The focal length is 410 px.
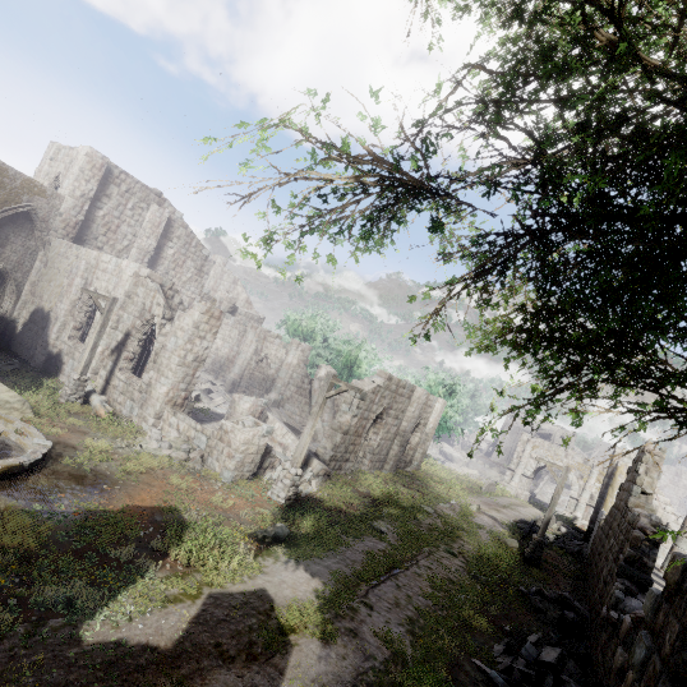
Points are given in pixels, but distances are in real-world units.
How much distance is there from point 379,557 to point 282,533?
330 centimetres

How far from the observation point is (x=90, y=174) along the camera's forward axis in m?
25.3

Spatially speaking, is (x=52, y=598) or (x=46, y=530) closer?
(x=52, y=598)

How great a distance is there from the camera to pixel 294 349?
3137 cm

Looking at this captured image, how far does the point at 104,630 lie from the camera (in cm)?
592

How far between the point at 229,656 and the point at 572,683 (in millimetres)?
7245

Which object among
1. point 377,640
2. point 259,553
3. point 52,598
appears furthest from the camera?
point 259,553

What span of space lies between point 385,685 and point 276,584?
2913 mm

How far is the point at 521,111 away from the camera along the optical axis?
248cm

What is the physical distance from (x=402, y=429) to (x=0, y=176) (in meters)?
26.8

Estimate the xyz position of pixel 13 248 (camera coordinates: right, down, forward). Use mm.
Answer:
(-19158, -5463, 23251)

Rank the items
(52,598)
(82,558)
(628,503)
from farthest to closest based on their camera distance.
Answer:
(628,503)
(82,558)
(52,598)

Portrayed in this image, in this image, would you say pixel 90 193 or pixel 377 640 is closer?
pixel 377 640

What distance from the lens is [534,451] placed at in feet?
130

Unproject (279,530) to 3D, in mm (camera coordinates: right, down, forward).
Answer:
(-1791, 5172, 10980)

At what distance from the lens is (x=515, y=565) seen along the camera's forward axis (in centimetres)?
1776

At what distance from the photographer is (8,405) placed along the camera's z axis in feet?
40.9

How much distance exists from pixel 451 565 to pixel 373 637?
274 inches

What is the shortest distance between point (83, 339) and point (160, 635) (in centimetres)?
1908

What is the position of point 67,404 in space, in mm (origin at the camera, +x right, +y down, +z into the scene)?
(-11237, 2490, 16090)

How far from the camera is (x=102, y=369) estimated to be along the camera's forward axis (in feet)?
62.4

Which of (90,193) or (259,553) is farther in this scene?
(90,193)

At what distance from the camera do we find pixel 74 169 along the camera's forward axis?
986 inches
